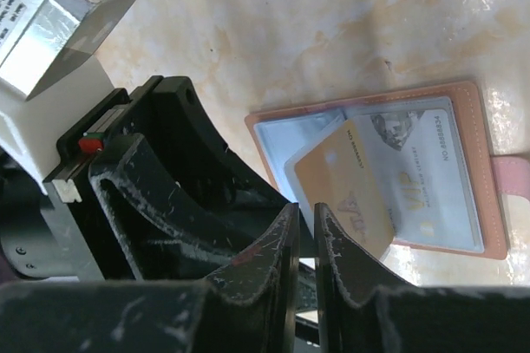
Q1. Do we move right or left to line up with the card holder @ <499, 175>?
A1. right

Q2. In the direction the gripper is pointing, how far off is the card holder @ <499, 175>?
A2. 33 millimeters

